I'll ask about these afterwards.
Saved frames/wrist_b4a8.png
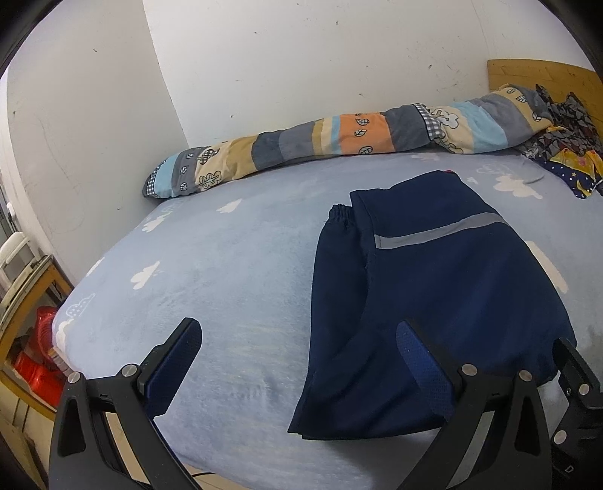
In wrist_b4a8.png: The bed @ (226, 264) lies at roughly 15 inches from the camera.
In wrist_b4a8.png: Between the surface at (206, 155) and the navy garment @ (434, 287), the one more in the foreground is the navy garment @ (434, 287).
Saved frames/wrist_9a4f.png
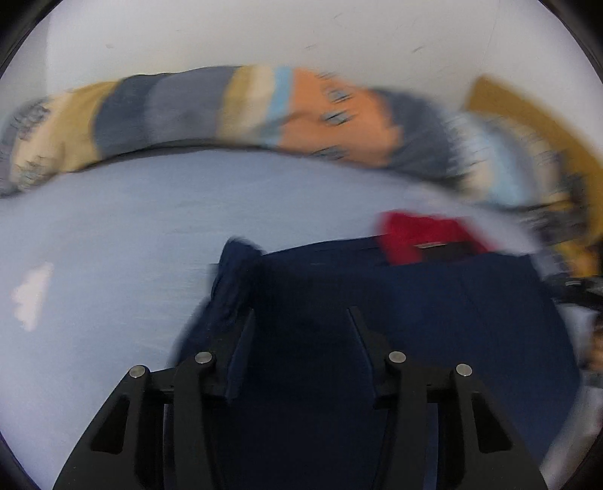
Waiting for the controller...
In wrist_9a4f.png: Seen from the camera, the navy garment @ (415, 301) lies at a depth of 6 inches.
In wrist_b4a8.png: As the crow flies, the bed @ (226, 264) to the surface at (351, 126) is 23 inches.
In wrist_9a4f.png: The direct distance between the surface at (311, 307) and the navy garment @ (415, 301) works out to 3 inches.
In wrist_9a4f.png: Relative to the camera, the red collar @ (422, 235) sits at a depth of 9 inches.
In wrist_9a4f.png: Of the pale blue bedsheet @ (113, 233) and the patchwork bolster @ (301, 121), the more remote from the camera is the patchwork bolster.
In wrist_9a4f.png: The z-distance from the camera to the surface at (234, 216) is 8 inches.
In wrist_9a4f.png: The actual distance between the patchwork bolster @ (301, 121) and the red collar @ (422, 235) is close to 8 inches.
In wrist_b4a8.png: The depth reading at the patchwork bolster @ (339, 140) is 26 inches.
